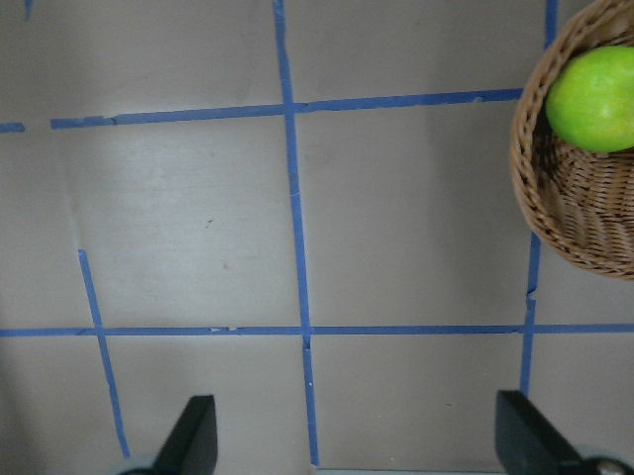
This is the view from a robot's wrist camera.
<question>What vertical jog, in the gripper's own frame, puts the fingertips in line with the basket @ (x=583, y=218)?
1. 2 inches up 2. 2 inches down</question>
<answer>1</answer>
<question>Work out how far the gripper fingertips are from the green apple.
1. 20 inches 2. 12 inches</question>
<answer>2</answer>
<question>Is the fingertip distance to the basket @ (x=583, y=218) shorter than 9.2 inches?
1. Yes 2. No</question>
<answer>2</answer>
